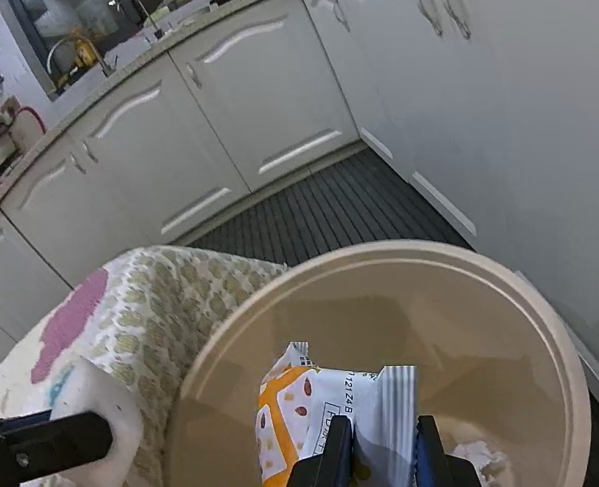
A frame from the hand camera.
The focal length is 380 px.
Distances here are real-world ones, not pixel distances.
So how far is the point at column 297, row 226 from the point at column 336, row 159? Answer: 1.3 ft
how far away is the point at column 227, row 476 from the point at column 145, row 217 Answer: 4.5 ft
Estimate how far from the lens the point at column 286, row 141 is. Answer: 4.6 ft
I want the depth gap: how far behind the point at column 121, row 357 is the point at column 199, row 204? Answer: 4.1 ft
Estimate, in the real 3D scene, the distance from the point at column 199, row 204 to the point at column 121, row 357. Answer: 4.3 ft
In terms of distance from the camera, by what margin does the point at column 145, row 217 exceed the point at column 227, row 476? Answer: 3.9 ft
